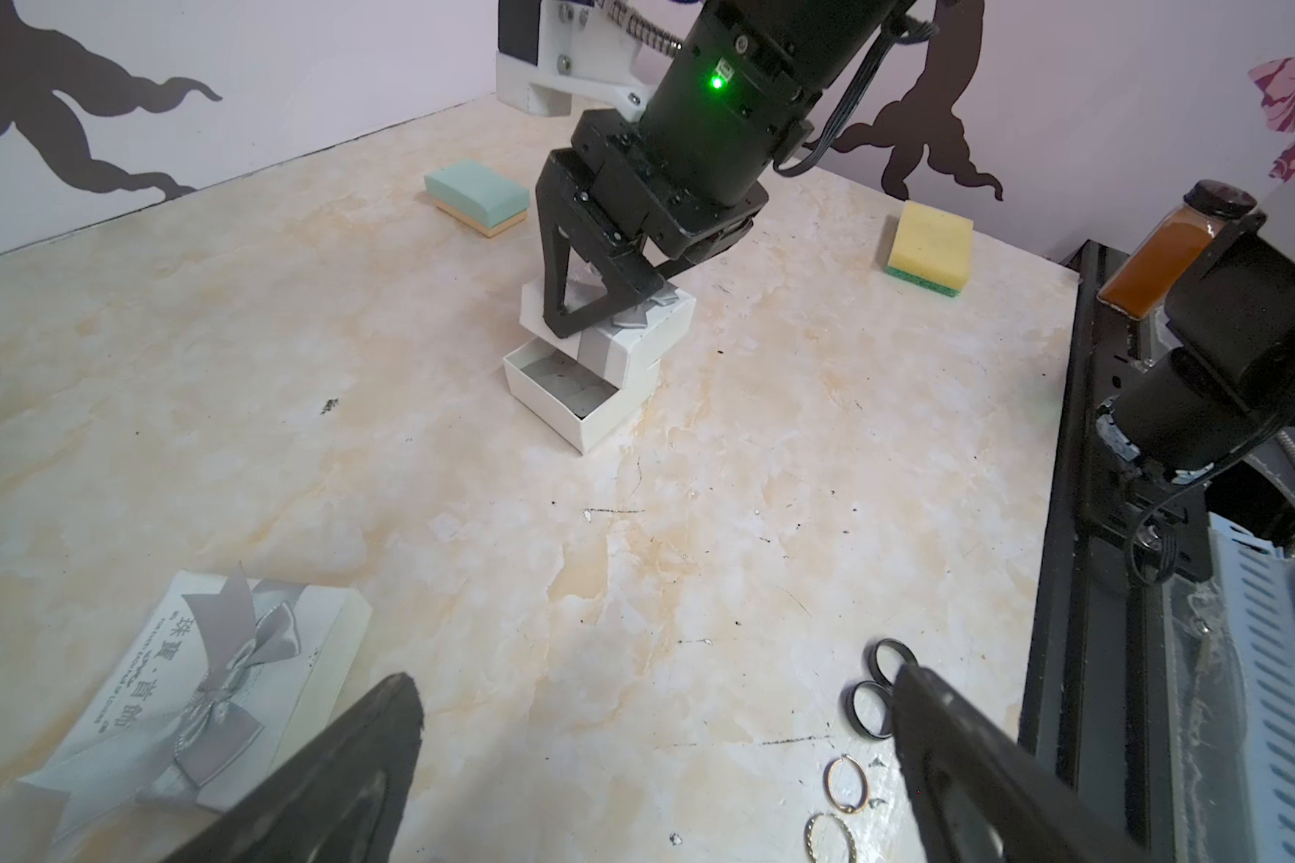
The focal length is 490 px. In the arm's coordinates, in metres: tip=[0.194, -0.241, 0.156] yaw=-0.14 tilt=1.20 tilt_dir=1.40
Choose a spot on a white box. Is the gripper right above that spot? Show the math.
White box: pixel (574, 399)
Spot straight below the gripper: (622, 804)
Offset right in the image ≈ -0.037 m
Offset up in the image ≈ 0.186 m
Image right, in the arm's axes = (cos(yaw), sin(yaw)) = (cos(-0.14), sin(-0.14)) = (0.990, -0.140)
Image up, in the arm's axes = (-sin(yaw), cos(yaw)) = (0.140, 0.990)
Move = offset right × image right + offset up × image up = -0.037 × (0.990, -0.140) + 0.186 × (0.140, 0.990) = (-0.011, 0.189) m
Target = tip + move = (0.194, -0.241) + (-0.011, 0.189) = (0.183, -0.052) m
Length of the move = √((-0.011)² + 0.189²) = 0.189 m
Lined up (within 0.02 m)? 0.189 ≥ 0.02, so no
